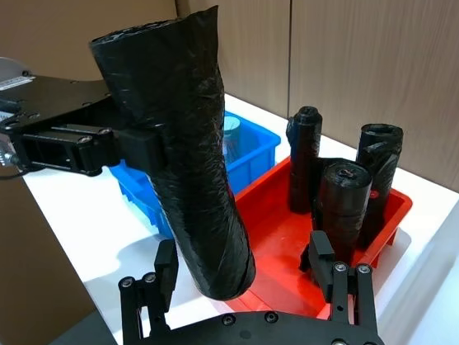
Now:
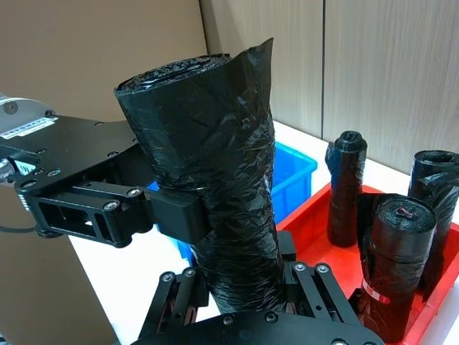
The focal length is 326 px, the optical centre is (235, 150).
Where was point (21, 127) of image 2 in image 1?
[0, 83]
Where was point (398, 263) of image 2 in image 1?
[340, 217]
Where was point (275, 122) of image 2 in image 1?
[245, 104]
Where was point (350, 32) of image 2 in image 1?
[315, 18]
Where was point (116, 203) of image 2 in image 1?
[89, 138]
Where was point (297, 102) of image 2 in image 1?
[265, 84]
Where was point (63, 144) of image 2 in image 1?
[43, 95]
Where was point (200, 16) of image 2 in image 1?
out of view
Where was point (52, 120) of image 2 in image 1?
[29, 79]
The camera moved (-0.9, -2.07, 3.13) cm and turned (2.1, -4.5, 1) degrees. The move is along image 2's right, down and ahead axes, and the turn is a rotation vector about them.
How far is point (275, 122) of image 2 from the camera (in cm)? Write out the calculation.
Same point in image 1: (245, 104)
Lens distortion: small
Corrected for the turn = (245, 104) rotated by (-2.1, 4.5, -1) degrees = (270, 116)
Disparity in y = 116 - 122 = -6 px, too small to triangulate
Depth ≈ 78.9 cm
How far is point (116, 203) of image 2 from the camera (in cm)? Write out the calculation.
Same point in image 1: (89, 138)
Lens distortion: small
Corrected for the turn = (89, 138) rotated by (-2.1, 4.5, -1) degrees = (119, 152)
Disparity in y = 152 - 203 = -51 px
Pixels from centre = 152 - 150 = 2 px
Depth = (focal length * move down - pixels from centre * move ahead) / disparity = (326 * (-2.07) - 2 * 3.13) / (-51) = (-674.82 - 6.26) / (-51) = -681.08 / (-51) = 13.4 cm
